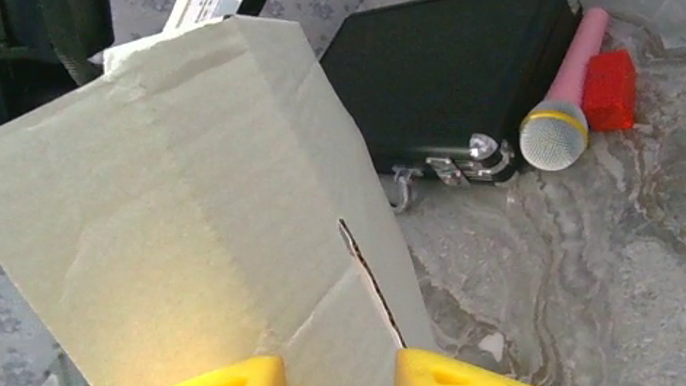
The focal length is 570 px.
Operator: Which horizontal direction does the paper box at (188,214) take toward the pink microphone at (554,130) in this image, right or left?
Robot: right
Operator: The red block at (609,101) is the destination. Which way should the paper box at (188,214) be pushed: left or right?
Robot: right
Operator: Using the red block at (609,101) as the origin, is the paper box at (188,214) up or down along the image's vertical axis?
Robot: down
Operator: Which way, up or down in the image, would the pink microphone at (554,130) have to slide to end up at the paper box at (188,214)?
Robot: down
